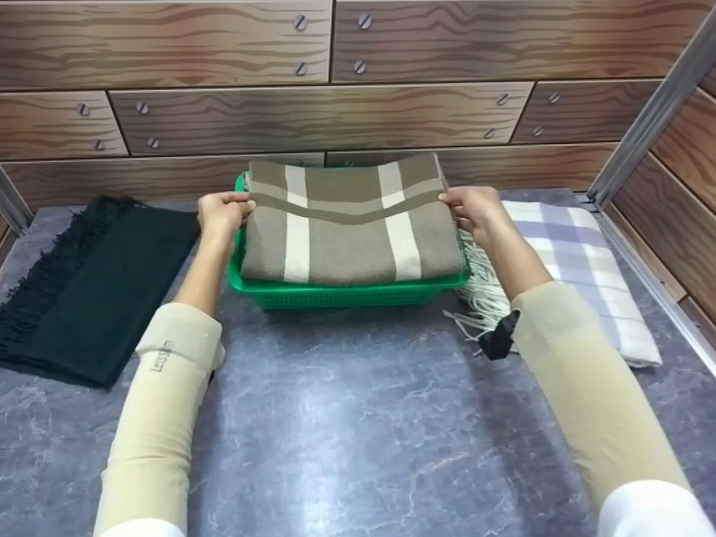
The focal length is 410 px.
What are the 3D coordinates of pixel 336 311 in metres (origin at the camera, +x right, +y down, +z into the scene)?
(-0.035, 0.070, 0.657)

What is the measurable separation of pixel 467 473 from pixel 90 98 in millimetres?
771

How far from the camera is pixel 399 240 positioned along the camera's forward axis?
0.559 m

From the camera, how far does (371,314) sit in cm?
65.8

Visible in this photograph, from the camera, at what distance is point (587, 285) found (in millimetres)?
704

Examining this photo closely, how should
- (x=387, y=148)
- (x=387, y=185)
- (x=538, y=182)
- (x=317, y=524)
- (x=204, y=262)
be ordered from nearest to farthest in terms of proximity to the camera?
(x=204, y=262) < (x=317, y=524) < (x=387, y=185) < (x=387, y=148) < (x=538, y=182)

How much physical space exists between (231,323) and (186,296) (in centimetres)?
23.2

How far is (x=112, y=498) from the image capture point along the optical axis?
0.270 meters

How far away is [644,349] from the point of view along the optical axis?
63.1 centimetres

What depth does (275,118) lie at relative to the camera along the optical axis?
2.260ft

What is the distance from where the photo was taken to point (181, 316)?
1.214 feet

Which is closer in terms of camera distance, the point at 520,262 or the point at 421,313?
the point at 520,262

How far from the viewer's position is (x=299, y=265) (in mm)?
529

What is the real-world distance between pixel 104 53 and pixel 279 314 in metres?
0.468

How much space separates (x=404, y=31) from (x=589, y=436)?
566 millimetres

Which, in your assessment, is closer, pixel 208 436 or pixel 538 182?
pixel 208 436

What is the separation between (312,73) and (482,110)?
31.2cm

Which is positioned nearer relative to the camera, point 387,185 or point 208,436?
point 208,436

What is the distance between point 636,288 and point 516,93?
39.7 centimetres

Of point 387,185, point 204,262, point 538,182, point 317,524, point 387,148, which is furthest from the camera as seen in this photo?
point 538,182

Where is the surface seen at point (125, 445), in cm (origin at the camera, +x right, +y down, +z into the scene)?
(-18.2, 13.9, 30.1)

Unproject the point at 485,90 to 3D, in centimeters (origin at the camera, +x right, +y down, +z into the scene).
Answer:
(21.5, -30.4, 71.3)

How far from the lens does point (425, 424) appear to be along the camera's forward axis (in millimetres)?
559
